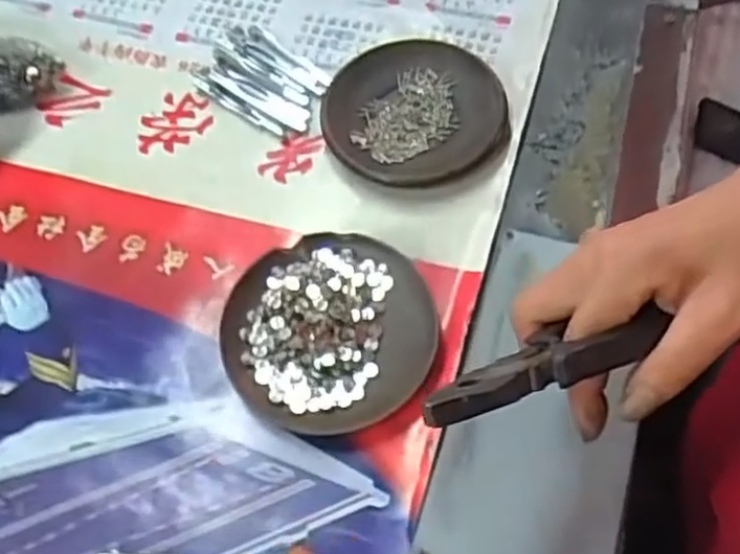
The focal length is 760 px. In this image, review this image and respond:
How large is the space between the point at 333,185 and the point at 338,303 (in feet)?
0.297

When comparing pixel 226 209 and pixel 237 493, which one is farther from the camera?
pixel 226 209

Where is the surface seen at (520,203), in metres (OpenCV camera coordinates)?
(0.091, -0.045, 0.457)

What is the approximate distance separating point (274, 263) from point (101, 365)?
0.368ft

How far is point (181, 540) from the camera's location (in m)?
0.385

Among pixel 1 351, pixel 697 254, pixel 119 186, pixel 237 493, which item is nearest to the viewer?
pixel 697 254

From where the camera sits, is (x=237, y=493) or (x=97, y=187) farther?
(x=97, y=187)

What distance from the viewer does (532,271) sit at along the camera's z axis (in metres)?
0.434

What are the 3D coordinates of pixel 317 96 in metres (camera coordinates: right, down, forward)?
(-0.035, -0.121, 0.511)

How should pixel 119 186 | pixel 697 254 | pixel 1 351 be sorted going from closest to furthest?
pixel 697 254 → pixel 1 351 → pixel 119 186

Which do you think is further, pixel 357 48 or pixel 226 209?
pixel 357 48

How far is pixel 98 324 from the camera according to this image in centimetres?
44.7

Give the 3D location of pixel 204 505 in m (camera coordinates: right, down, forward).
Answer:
(-0.085, 0.117, 0.393)

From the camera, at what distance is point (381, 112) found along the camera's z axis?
49.4cm

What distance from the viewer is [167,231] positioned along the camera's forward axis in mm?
473

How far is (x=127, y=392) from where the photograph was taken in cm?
42.5

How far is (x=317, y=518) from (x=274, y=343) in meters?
0.096

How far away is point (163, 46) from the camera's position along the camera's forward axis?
21.86 inches

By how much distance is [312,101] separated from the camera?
50.9 cm

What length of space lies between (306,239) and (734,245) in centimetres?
23.2

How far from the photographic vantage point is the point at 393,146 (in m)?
0.479

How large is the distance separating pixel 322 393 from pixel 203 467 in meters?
0.073

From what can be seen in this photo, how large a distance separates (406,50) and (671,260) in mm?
275
